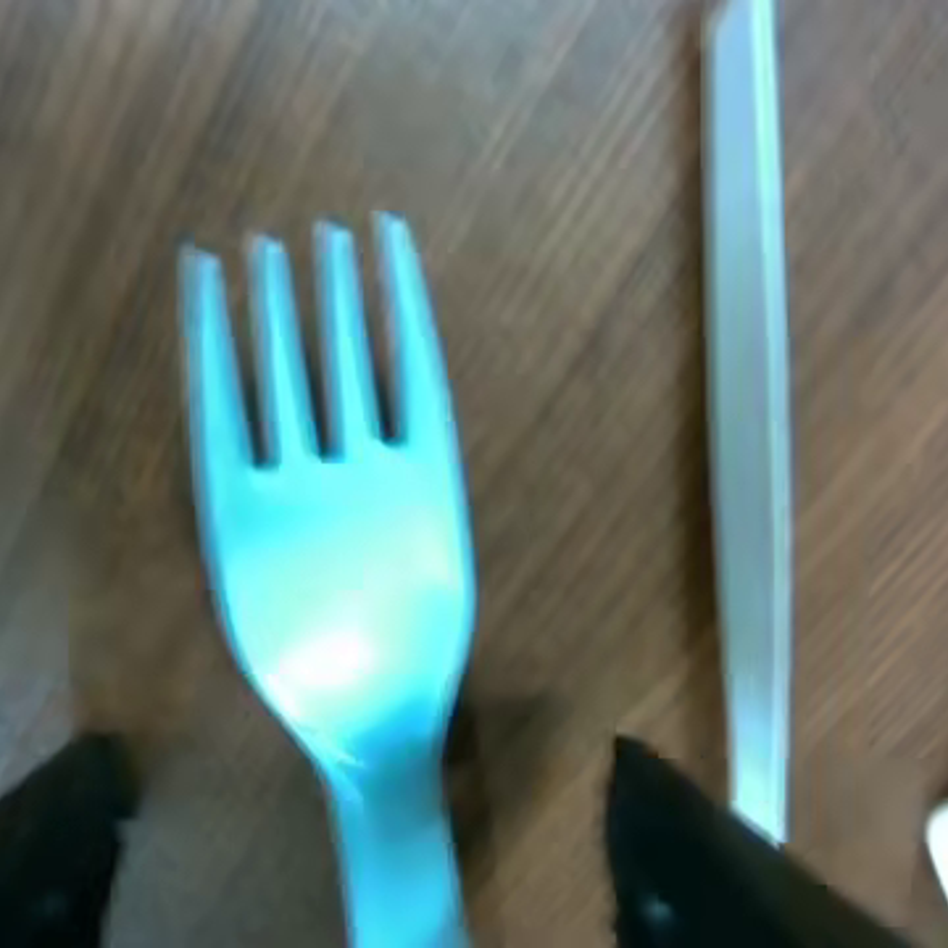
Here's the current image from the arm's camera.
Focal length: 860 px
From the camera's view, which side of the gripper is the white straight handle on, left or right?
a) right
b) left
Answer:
a
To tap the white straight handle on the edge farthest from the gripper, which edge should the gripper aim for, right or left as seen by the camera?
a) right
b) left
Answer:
a
